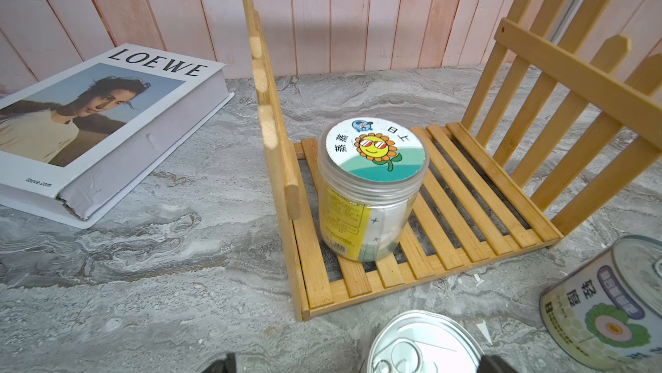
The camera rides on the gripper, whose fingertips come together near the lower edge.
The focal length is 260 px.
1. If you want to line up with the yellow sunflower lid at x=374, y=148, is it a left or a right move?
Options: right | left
right
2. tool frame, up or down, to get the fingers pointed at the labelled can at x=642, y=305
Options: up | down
down
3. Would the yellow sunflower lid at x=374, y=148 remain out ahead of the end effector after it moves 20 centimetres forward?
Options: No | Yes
No
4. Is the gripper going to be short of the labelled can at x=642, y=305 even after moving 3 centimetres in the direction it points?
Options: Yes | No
Yes
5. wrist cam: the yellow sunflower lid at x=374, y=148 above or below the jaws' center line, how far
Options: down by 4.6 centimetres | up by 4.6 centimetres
up by 4.6 centimetres
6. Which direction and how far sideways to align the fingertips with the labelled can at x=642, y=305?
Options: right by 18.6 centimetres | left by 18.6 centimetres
right by 18.6 centimetres
